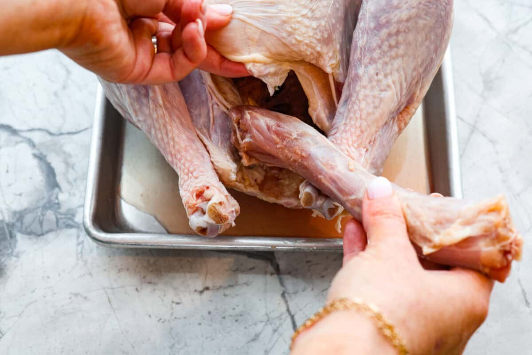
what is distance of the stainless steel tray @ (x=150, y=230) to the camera 66.5 centimetres.
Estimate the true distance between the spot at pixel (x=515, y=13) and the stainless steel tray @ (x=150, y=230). 43.2 centimetres.
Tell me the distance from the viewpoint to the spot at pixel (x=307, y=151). 55.9 centimetres.
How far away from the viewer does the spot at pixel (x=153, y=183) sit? 68.4 centimetres.
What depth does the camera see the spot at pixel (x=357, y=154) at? 56.9 centimetres.
